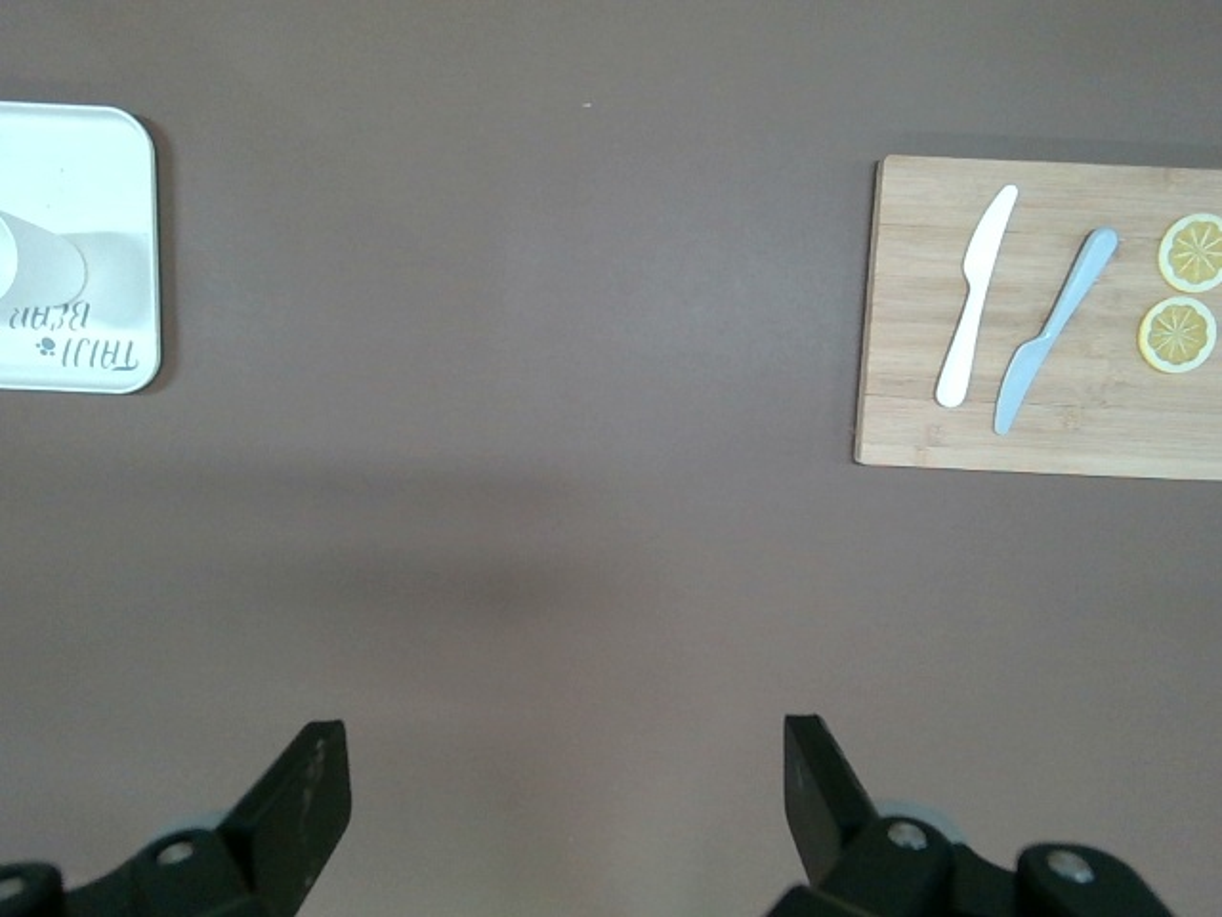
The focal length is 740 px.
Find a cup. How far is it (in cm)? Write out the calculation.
Location: (41, 262)
Opposite edges: (42, 228), (42, 306)
Size in the image = 306 - 228 = 78 px
Real size ≈ 6.1 cm
Depth = focal length * real size / size in the image = 740 * 6.1 / 78 = 57.9 cm
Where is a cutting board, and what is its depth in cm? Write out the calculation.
Location: (1100, 411)
Opposite edges: (1037, 470), (1051, 163)
Size in the image = sqrt((1051 - 1037)^2 + (470 - 163)^2) = 307 px
Real size ≈ 23.7 cm
Depth = focal length * real size / size in the image = 740 * 23.7 / 307 = 57.1 cm
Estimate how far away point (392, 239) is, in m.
0.584
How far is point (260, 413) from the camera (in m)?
0.601
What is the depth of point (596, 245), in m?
0.583
